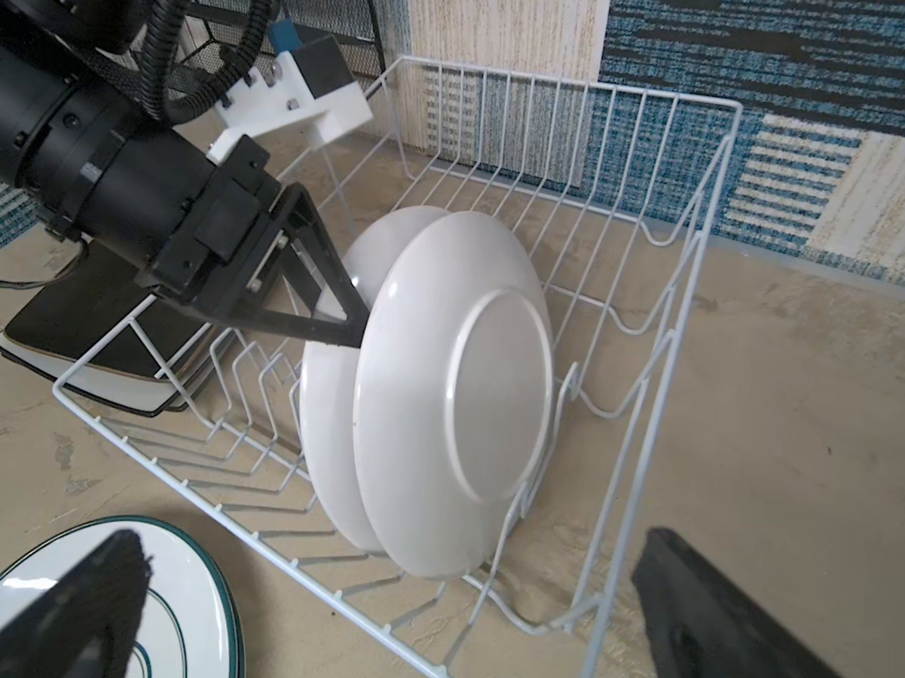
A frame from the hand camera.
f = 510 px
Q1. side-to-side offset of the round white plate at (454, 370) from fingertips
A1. I'd say 1.3 in to the right.

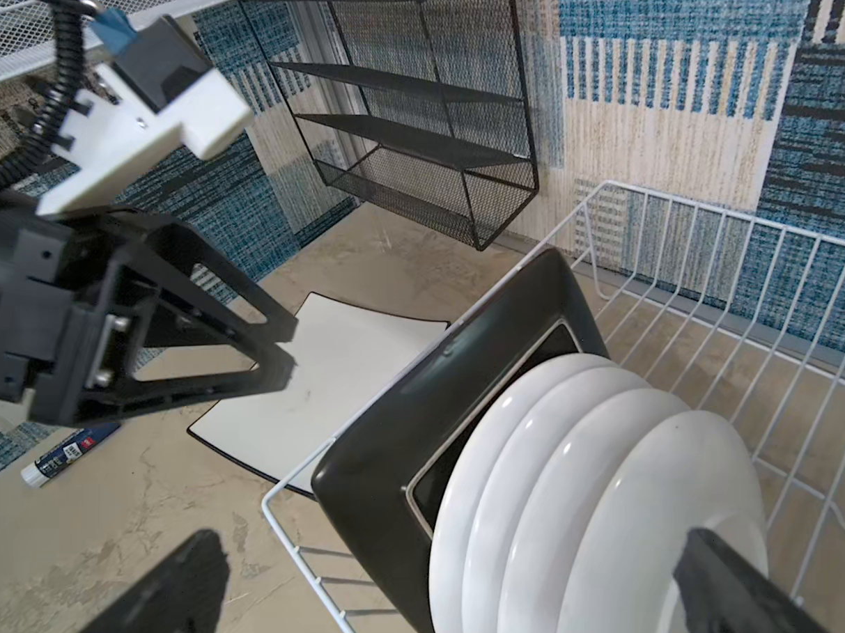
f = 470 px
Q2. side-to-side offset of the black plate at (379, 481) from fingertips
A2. I'd say 1.3 in to the left.

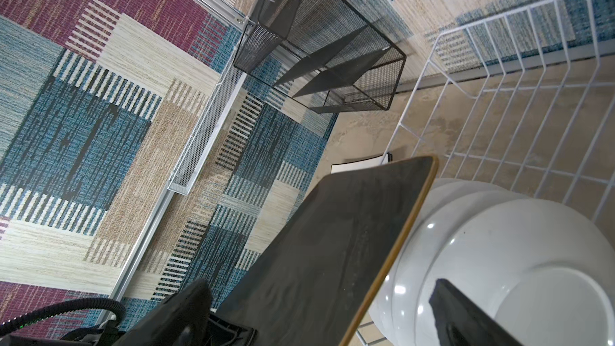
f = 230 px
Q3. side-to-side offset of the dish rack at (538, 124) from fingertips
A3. I'd say 12.3 in to the right.

